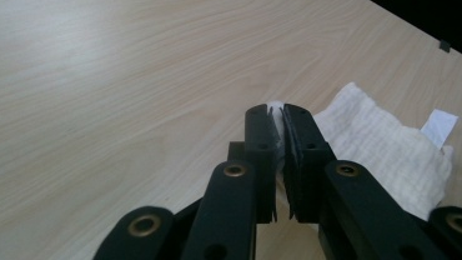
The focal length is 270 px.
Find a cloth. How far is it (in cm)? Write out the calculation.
Position in the image: (386, 141)
Edges: (323, 110), (445, 188)
Apparent size = √((445 − 323)² + (188 − 110)²) = 145 px
True size ≈ 13.7 cm
Distance from the camera = focal length × true size / apparent size = 270 × 13.7 / 145 = 25.5 cm
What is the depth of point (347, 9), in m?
0.516
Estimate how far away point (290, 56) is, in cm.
35.6
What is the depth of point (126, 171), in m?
0.198
